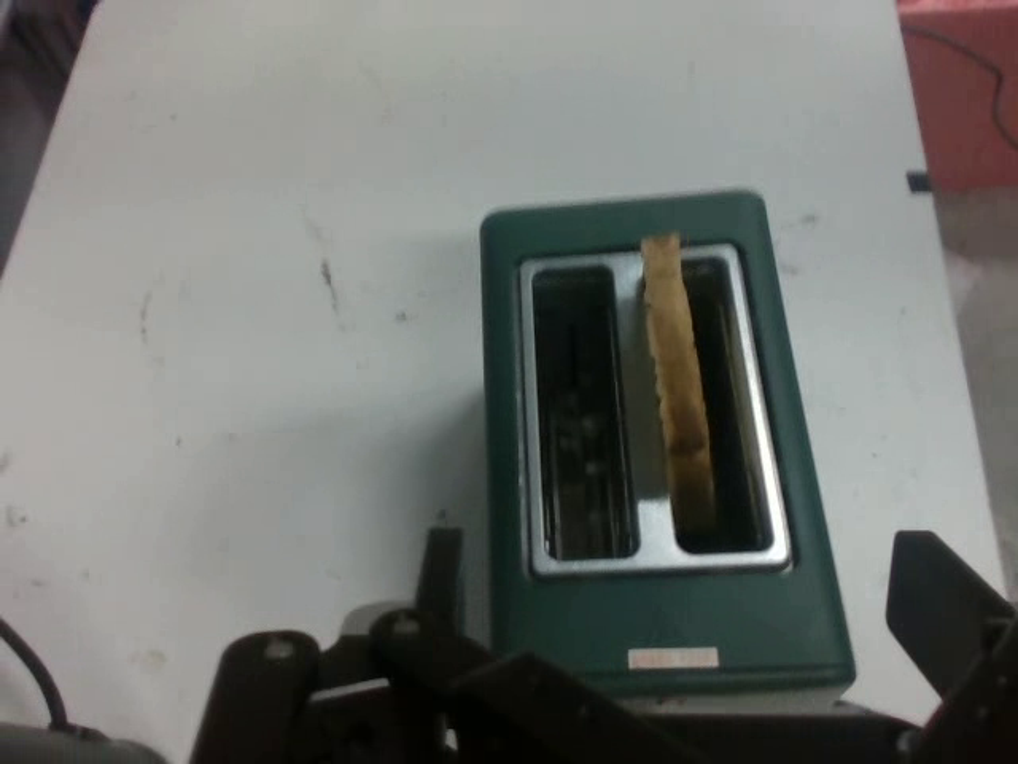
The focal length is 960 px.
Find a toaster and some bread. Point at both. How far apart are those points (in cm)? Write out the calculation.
Toaster: at (506, 398), depth ~ 39.1 cm
Bread: at (681, 398), depth ~ 33.0 cm
Offset across the image ~ 6.0 cm
Depth offset = 39.1 - 33.0 = 6.1 cm
Straight-line distance = sqrt(offset across the image**2 + depth offset**2) = sqrt(6.0**2 + 6.1**2) = 8.6 cm
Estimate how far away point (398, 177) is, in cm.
66.2
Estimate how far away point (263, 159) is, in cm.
67.9
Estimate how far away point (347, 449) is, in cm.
56.6
